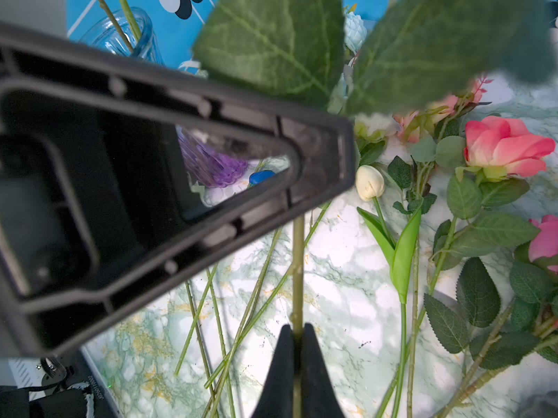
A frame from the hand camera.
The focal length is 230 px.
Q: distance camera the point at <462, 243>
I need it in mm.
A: I'd say 252 millimeters.
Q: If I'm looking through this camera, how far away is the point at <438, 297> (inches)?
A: About 10.4 inches.
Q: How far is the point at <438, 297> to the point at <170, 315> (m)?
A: Looks like 0.366 meters.
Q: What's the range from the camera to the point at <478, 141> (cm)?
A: It's about 25.4 centimeters away.
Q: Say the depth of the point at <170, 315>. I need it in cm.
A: It's roughly 36.6 centimeters from the lens.
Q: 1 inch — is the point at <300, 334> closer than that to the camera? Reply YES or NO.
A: NO
